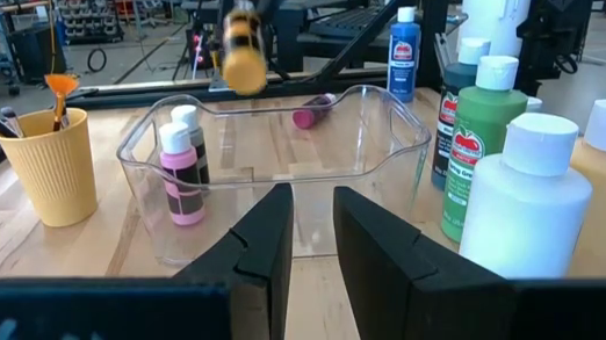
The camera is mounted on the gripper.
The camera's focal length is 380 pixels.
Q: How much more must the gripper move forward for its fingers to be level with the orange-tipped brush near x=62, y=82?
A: 0.257 m
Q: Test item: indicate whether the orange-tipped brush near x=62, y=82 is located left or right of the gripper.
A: Left
